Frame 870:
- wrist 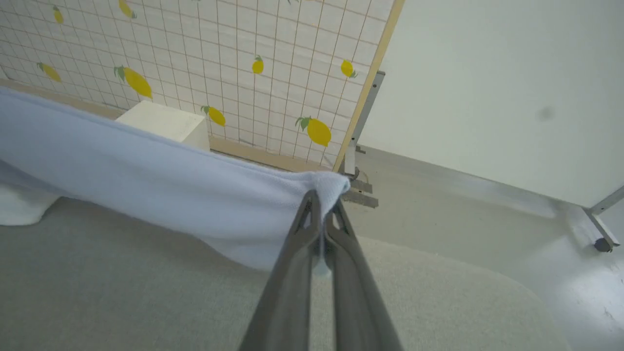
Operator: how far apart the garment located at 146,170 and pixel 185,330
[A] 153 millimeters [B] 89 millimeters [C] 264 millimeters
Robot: A
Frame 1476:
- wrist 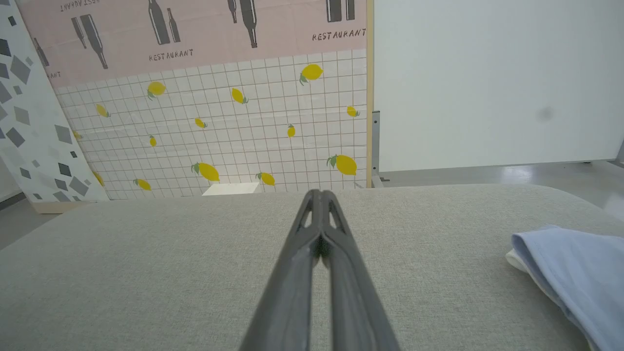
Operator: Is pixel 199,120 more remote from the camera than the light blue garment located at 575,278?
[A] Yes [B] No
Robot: A
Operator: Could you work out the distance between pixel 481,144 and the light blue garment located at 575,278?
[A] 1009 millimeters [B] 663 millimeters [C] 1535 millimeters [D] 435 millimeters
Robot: A
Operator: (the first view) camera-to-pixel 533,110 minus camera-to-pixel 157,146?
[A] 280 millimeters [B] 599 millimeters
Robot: B
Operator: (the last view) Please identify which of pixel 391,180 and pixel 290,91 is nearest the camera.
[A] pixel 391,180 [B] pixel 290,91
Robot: B
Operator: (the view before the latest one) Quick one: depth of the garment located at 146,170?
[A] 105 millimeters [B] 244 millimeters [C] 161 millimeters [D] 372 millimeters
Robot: C
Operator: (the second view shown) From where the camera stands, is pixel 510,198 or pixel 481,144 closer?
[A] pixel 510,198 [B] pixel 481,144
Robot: A
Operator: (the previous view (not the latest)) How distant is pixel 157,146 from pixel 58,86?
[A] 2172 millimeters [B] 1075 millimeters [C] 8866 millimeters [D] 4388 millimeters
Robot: B
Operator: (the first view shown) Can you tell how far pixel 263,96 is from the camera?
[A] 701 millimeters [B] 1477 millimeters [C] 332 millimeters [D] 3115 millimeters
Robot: A
